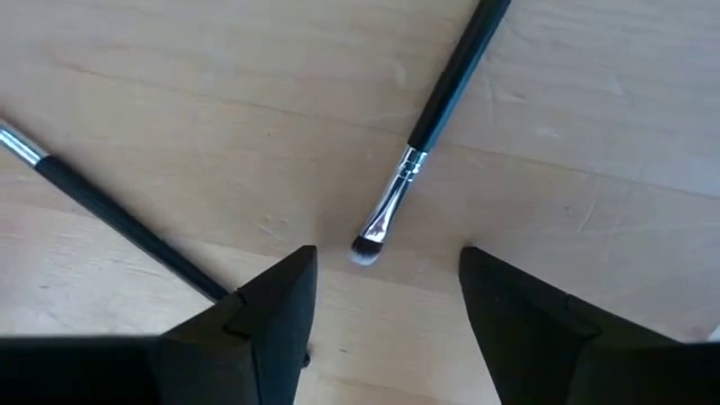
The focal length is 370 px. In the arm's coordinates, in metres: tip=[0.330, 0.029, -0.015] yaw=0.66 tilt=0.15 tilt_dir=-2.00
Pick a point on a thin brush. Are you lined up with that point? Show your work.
Thin brush: at (406, 173)
Where the gripper would land: (393, 261)
Error right in the picture ≈ 0.002 m
Error up in the picture ≈ 0.029 m
Picture right, in the arm's axes = (cos(yaw), sin(yaw)) = (cos(0.66), sin(0.66)) = (0.790, 0.613)
Picture up, in the arm's axes = (-sin(yaw), cos(yaw)) = (-0.613, 0.790)
Move = error right × picture right + error up × picture up = 0.002 × (0.790, 0.613) + 0.029 × (-0.613, 0.790) = (-0.016, 0.024) m
Goal = tip + move = (0.330, 0.029) + (-0.016, 0.024) = (0.314, 0.053) m
Distance to move = √((-0.016)² + 0.024²) = 0.029 m
Lined up (within 0.02 m)? 0.029 ≥ 0.02, so no
